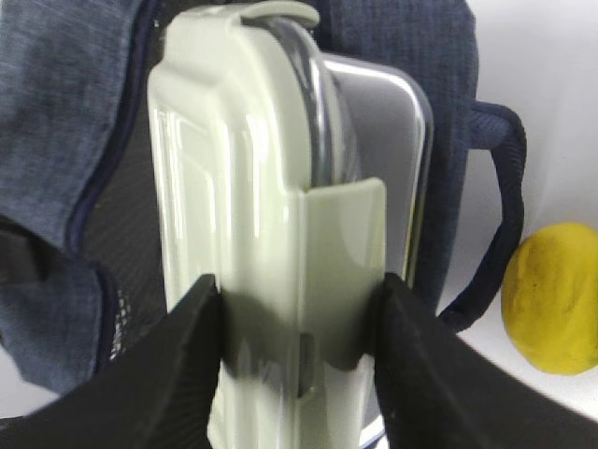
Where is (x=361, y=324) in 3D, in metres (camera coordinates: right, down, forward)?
(0.013, 0.026, 0.103)

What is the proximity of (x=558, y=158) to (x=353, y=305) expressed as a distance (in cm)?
20.3

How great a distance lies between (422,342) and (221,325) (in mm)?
48

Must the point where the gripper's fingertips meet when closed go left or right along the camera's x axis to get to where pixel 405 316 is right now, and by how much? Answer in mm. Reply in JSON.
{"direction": "right", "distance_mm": 22}

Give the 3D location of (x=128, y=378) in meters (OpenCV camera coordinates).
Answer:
(-0.027, 0.027, 0.073)

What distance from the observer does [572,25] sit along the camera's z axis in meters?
0.253

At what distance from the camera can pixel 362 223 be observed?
0.095 m

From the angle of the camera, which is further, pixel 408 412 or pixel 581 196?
pixel 581 196

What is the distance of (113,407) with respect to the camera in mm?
65

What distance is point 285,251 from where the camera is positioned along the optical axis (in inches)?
3.62

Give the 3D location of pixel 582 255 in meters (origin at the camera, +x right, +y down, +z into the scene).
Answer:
(0.120, 0.020, 0.197)

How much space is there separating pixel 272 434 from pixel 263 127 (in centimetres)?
7.2

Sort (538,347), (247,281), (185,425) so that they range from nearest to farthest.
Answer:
1. (185,425)
2. (247,281)
3. (538,347)

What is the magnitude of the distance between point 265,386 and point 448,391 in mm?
51

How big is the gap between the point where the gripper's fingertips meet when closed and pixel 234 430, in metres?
0.037

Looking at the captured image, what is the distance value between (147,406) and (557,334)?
0.624ft

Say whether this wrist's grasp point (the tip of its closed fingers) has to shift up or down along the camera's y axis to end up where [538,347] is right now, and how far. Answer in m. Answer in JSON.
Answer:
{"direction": "down", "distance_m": 0.037}

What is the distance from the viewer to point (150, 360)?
0.079 meters

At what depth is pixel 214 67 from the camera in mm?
107

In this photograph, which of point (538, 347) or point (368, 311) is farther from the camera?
point (538, 347)

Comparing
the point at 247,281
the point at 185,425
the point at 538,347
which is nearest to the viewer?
the point at 185,425

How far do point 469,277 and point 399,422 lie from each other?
0.216 m

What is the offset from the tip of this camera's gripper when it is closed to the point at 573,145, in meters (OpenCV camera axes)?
(0.145, -0.058, 0.124)

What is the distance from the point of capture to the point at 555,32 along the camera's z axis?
0.260m

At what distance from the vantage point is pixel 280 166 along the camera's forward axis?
0.088 meters

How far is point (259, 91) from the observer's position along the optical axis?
0.297ft
